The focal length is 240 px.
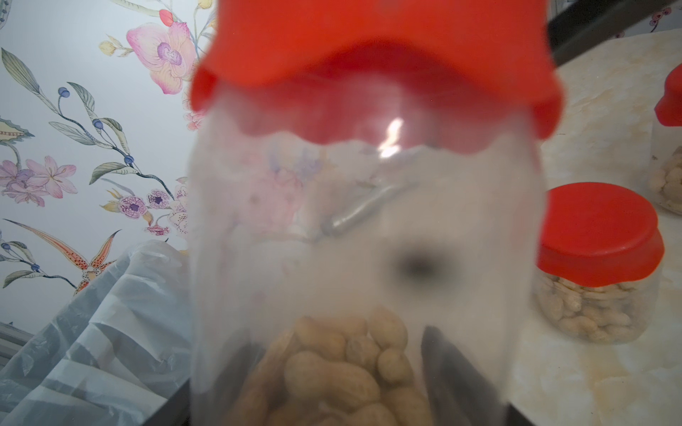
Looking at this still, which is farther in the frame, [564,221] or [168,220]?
[168,220]

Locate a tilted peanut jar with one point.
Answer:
(368,221)

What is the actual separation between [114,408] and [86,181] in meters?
0.363

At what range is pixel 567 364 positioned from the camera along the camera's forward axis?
21.5 cm

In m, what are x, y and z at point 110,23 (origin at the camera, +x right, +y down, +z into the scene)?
(-0.316, -0.240, 0.332)

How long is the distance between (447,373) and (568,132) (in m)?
0.470

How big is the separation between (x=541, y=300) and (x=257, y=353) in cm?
29.2

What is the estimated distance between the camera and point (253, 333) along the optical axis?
227 mm

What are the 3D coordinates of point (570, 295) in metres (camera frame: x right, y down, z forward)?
(0.215, 0.077, 0.221)

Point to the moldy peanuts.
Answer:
(342, 369)

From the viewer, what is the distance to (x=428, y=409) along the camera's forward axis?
7.6 cm

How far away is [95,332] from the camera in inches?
6.54

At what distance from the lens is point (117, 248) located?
0.422m

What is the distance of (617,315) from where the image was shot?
19.5 cm

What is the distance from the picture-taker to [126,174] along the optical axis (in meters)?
0.393

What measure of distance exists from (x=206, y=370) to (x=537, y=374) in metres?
0.344

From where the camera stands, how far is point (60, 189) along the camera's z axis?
36.9 cm

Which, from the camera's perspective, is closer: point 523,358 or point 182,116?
point 523,358

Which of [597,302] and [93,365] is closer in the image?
[93,365]
